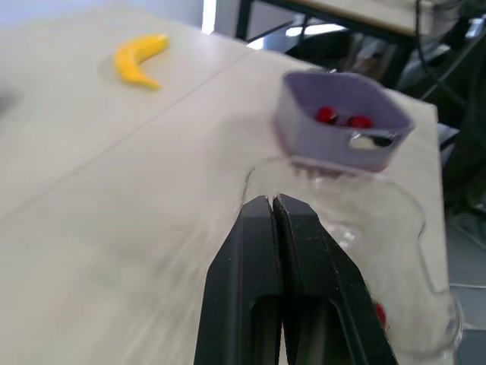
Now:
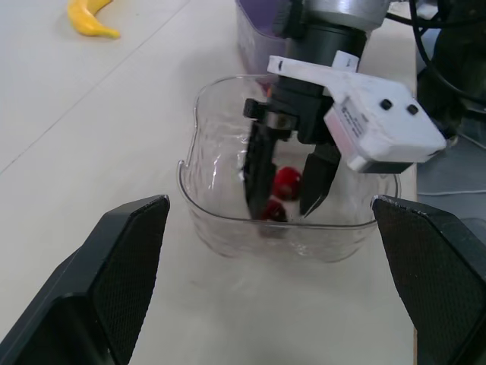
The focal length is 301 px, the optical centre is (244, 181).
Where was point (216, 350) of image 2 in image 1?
out of view
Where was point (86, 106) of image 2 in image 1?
[119, 154]
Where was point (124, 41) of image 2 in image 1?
[164, 94]
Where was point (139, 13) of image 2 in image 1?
[180, 70]
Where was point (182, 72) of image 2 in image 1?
[218, 135]
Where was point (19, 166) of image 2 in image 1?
[39, 207]
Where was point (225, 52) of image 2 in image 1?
[261, 122]
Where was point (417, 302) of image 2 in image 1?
on the gripper
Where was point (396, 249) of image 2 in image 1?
on the gripper
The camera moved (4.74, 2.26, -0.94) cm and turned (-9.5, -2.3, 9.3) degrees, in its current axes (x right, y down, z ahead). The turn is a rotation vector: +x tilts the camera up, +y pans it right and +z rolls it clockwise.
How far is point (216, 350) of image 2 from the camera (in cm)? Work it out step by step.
In image 1: out of view, so can't triangulate
Depth ≈ 19.9 cm
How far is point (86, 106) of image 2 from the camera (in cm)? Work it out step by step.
In image 1: (119, 154)
Lens distortion: small
Without the rotation = (119, 154) rotated by (9.5, 2.3, -9.3) degrees = (123, 124)
Parallax in x = 123 − 86 = 37 px
Pixels from centre = 123 − 244 = -121 px
Depth = (focal length × move right − pixels from centre × move ahead) / parallax = (301 × 4.74 − (-121) × (-0.94)) / 37 = (1426.74 − 113.74) / 37 = 1313 / 37 = 35.5 cm
